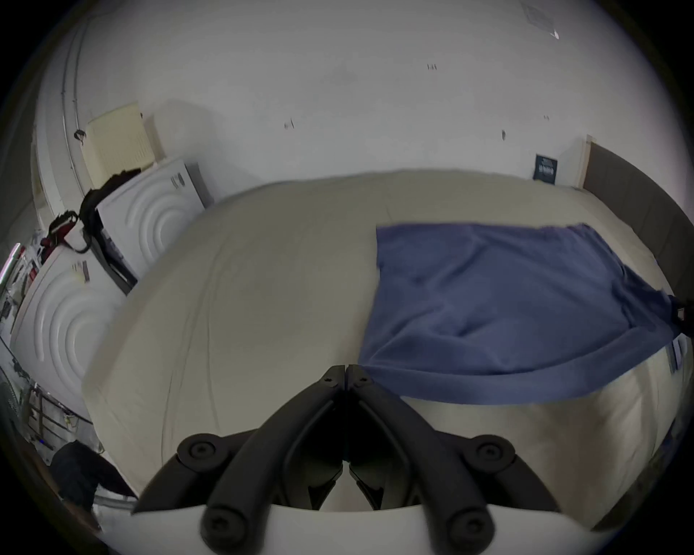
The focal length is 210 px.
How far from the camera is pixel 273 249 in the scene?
0.424 m

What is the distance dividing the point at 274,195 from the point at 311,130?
346 millimetres

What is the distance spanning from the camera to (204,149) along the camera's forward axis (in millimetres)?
764

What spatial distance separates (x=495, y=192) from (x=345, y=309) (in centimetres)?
62.9

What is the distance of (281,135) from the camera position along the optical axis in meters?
0.738

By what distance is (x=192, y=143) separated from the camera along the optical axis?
2.396 feet

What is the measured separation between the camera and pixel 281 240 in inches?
17.52

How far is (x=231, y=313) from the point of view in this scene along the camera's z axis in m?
0.315

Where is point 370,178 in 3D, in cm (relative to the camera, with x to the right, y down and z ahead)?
(8.1, -35.4, 67.1)

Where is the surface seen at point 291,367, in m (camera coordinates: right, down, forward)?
(-0.071, 0.113, 0.240)

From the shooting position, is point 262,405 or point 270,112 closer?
point 262,405

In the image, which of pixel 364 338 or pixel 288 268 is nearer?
pixel 364 338

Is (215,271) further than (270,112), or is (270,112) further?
(270,112)

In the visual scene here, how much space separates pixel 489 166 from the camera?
2.320 feet

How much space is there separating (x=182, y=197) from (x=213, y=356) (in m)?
1.000

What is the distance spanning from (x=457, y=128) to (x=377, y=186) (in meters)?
0.495

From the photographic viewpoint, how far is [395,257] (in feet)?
1.113

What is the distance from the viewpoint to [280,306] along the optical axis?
1.022 ft

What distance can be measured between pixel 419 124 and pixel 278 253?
760mm

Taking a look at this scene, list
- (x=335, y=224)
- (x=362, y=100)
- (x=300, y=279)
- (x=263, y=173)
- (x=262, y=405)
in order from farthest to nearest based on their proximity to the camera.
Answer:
1. (x=263, y=173)
2. (x=362, y=100)
3. (x=335, y=224)
4. (x=300, y=279)
5. (x=262, y=405)

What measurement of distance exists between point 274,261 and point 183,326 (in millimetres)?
229

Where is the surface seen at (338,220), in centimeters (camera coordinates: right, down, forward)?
(-2.0, -13.5, 46.7)

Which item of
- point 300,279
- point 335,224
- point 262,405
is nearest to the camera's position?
point 262,405
